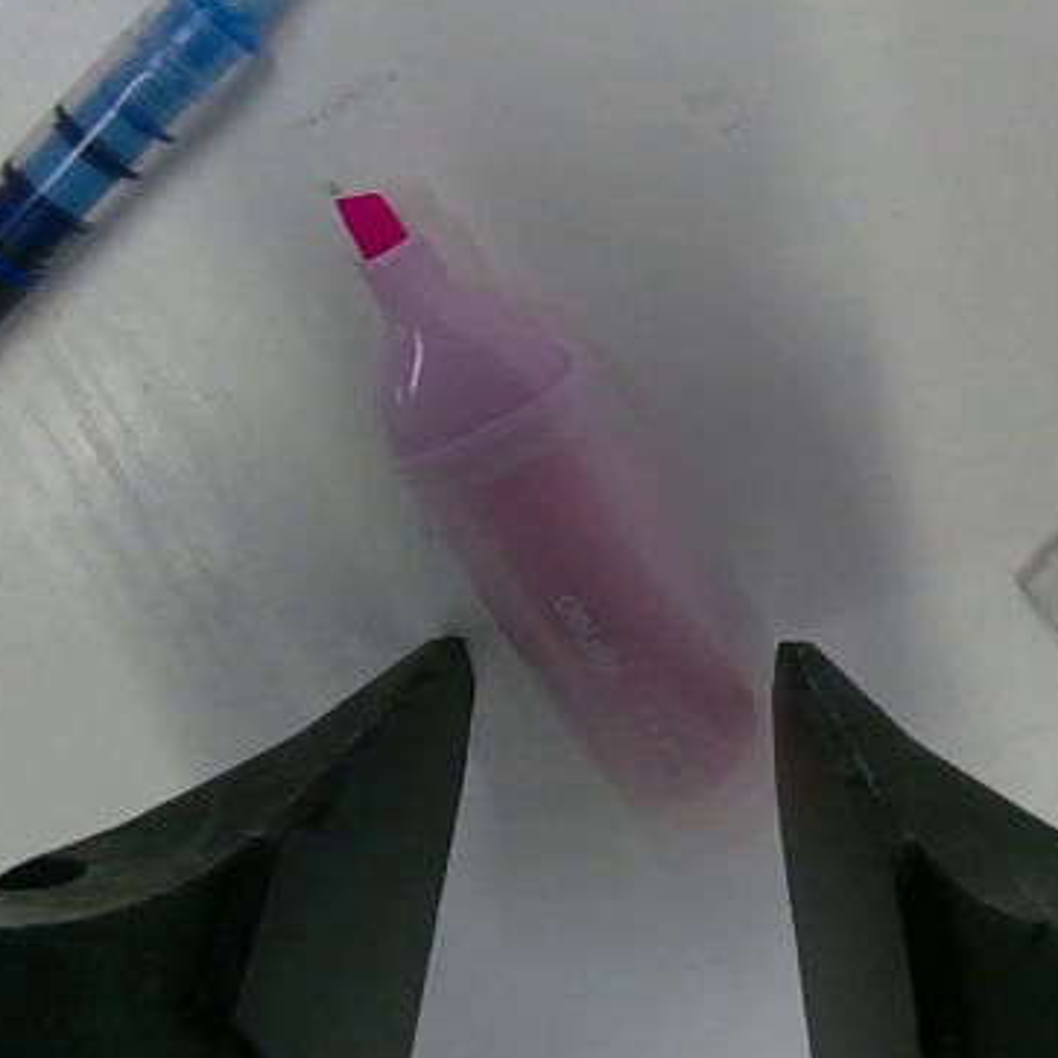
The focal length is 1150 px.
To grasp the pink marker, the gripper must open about 24 mm.
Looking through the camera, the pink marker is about 130 mm away.
